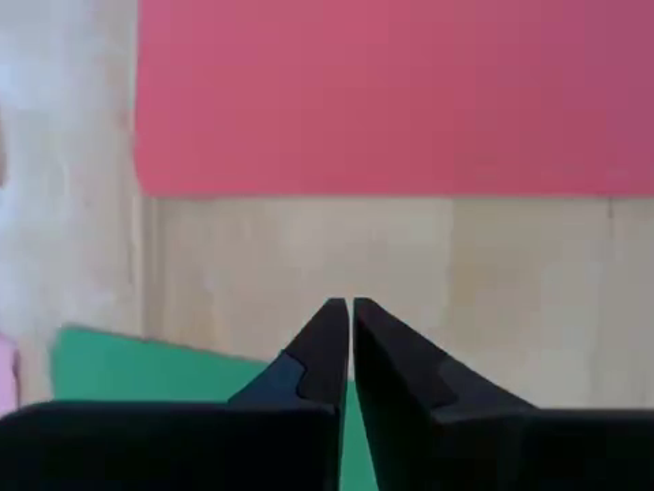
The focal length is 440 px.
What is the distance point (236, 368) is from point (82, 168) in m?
0.116

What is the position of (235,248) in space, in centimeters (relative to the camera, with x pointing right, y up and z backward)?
(-3.7, -0.1, -17.7)

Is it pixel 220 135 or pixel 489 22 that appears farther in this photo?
pixel 220 135

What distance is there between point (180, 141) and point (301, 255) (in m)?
0.070

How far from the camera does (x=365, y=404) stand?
0.093m

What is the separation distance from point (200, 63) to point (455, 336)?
14.2cm

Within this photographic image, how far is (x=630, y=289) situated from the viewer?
13.7cm

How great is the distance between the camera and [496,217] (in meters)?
0.147

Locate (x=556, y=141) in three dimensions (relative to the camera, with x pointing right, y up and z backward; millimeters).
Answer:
(71, 32, -139)

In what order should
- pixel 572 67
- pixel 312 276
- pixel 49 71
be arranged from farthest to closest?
pixel 49 71 → pixel 312 276 → pixel 572 67

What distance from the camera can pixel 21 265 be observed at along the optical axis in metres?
0.214

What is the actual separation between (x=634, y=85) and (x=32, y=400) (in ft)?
0.944

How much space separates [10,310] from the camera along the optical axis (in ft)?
0.718

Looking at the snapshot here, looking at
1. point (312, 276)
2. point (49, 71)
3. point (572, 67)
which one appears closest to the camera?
point (572, 67)

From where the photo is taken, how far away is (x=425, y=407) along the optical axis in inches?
2.35

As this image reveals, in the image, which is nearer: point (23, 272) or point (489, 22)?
point (489, 22)

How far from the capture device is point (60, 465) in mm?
36

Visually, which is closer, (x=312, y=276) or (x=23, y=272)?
(x=312, y=276)

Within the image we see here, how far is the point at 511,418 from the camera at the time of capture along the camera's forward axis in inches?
1.48

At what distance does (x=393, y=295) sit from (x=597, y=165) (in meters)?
0.075

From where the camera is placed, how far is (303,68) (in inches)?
6.35

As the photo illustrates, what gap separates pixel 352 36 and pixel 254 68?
0.039m

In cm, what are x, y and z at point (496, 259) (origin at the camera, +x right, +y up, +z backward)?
(5.6, -0.5, -14.8)
